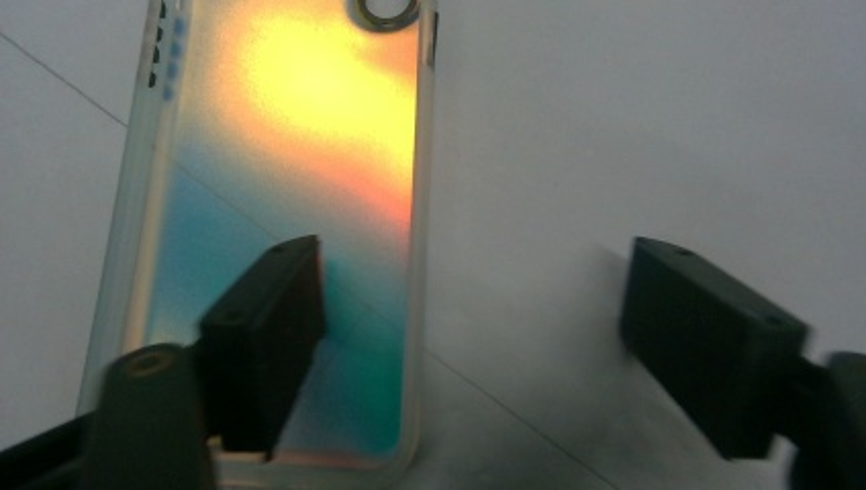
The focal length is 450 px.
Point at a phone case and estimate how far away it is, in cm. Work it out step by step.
Location: (278, 141)
Edges: (110, 235), (424, 248)
Apparent size = √((424 − 110)² + (248 − 235)²) = 314 px
Real size ≈ 8.1 cm
Depth = focal length × real size / apparent size = 450 × 8.1 / 314 = 11.6 cm
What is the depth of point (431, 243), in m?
0.109
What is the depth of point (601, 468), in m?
0.098
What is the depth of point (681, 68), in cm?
11.4
